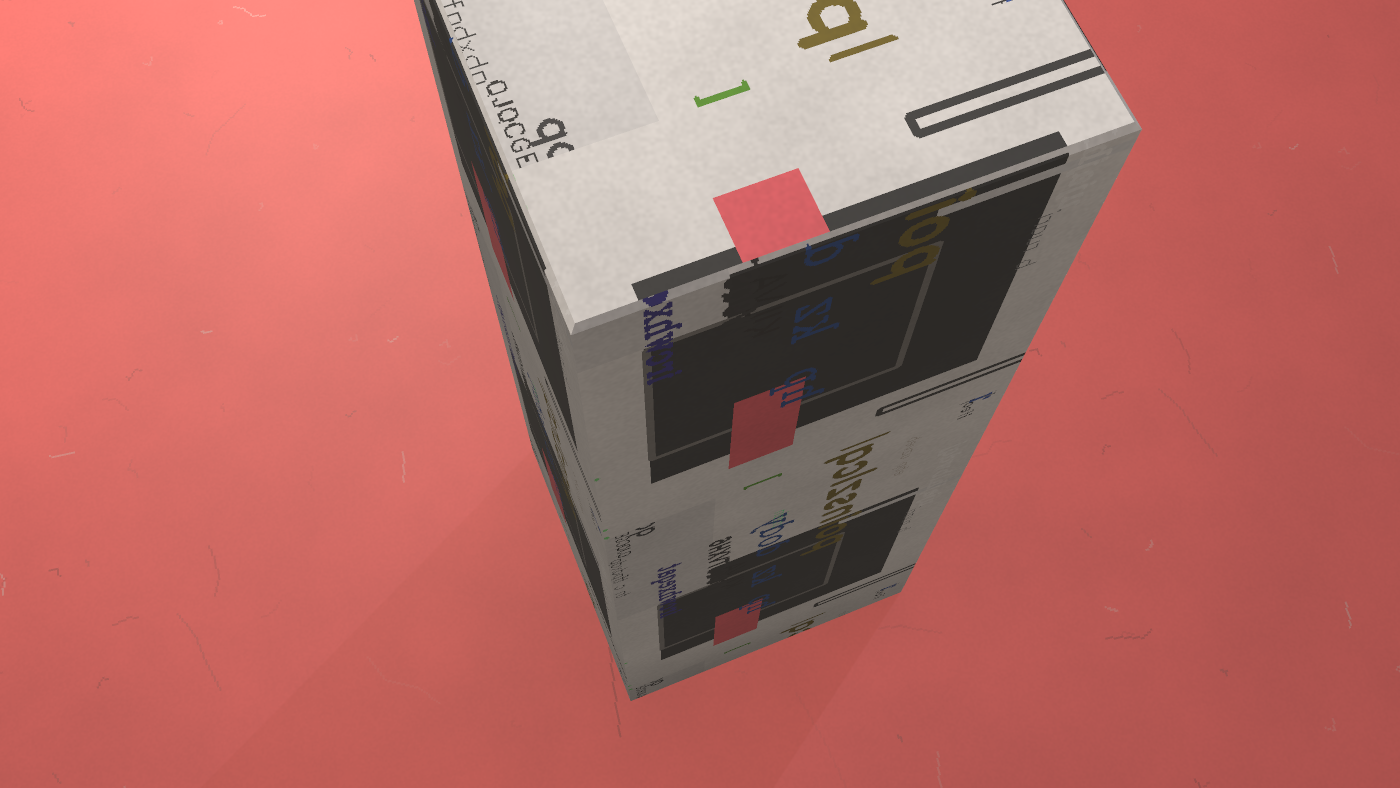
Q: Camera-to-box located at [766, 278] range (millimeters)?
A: 166 mm
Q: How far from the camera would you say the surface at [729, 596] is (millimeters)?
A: 293 mm
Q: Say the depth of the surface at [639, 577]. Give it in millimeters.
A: 255 mm
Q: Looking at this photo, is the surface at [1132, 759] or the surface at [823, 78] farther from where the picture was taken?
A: The surface at [1132, 759]
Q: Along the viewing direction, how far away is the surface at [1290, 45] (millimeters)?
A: 419 mm
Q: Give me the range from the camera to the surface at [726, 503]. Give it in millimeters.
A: 236 mm
